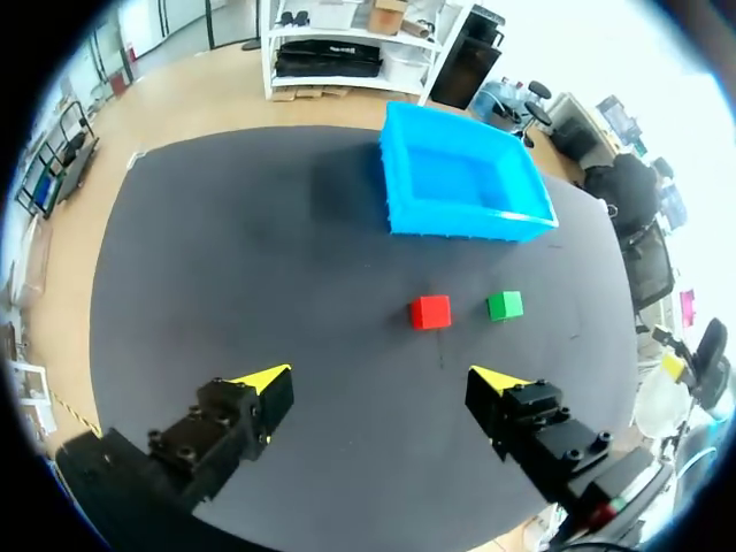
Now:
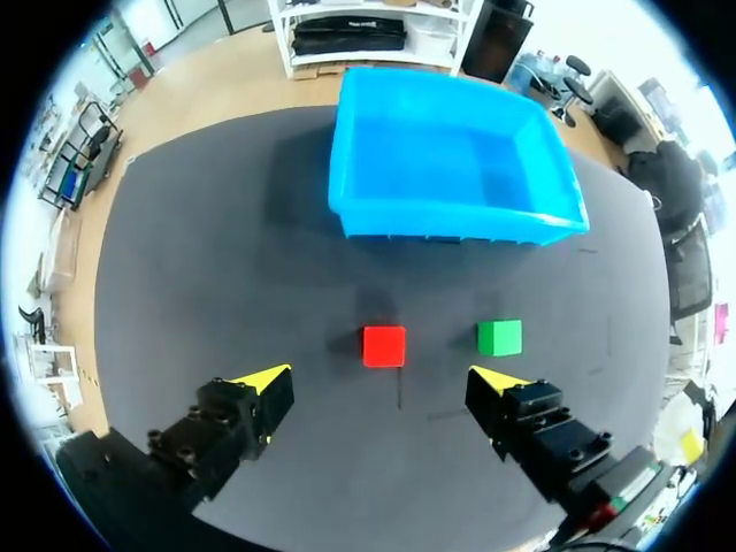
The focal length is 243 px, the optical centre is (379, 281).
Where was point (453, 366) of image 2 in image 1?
[473, 333]
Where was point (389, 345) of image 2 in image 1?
[439, 310]
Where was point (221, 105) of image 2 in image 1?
[200, 120]
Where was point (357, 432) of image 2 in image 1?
[411, 395]
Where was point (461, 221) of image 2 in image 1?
[476, 221]
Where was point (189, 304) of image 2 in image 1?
[235, 292]
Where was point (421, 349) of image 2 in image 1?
[452, 317]
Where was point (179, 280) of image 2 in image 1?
[222, 269]
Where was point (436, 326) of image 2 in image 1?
[460, 300]
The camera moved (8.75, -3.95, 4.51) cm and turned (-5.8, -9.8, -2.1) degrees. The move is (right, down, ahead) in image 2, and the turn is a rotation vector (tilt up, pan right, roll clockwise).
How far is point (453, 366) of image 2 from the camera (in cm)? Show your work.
Match in image 1: (473, 333)
Lens distortion: too large to triangulate
Estimated depth: about 19.9 cm
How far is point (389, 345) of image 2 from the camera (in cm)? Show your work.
Match in image 1: (439, 310)
Lens distortion: small
Without the rotation = (439, 310) rotated by (5.8, 9.8, 2.1) degrees = (484, 289)
Disparity in x = 484 - 389 = 95 px
Pixels from centre = 484 - 379 = 105 px
Depth = (focal length * move right - pixels from centre * move ahead) / disparity = (243 * 8.75 - 105 * 4.51) / 95 = (2126.25 - 473.55) / 95 = 1652.7 / 95 = 17.4 cm
